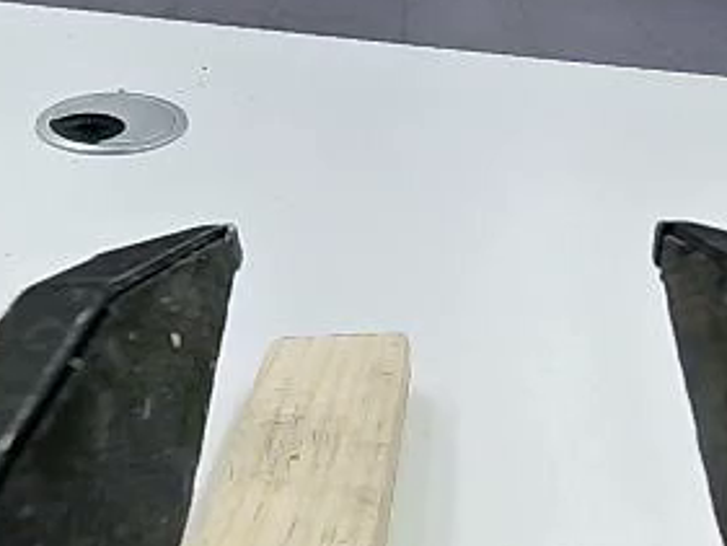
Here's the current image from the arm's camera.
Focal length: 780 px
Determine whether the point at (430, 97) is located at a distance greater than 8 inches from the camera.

Yes.

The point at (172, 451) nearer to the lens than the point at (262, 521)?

Yes.

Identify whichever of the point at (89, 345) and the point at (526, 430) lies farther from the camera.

point at (526, 430)

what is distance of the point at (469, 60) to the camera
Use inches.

16.8

